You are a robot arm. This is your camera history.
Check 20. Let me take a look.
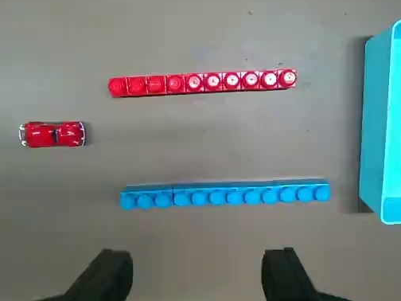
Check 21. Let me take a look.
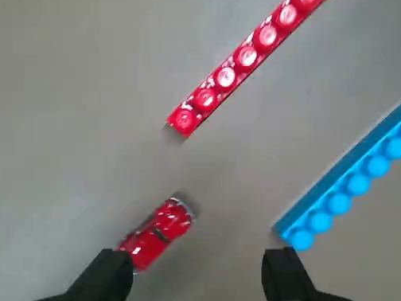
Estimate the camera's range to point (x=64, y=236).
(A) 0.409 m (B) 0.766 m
(A)
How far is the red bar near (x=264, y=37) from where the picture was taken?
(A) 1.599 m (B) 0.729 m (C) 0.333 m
(C)
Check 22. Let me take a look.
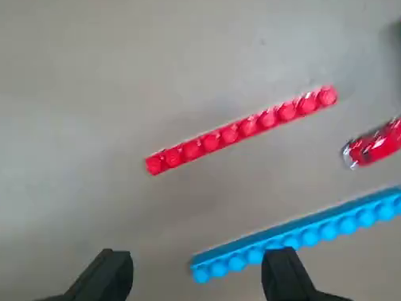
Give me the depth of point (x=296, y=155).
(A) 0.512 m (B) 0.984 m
(A)
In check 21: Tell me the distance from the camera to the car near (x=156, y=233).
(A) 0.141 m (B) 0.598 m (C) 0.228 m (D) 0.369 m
(D)
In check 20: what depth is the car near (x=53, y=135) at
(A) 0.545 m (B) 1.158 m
(A)
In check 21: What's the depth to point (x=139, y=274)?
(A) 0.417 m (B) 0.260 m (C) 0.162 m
(A)
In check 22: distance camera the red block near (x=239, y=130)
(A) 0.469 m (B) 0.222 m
(A)
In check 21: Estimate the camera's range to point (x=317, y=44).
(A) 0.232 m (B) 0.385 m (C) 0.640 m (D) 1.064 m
(B)
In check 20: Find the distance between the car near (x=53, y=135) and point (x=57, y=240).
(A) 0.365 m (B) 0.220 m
(B)
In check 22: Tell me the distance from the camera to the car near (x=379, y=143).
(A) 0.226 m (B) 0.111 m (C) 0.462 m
(C)
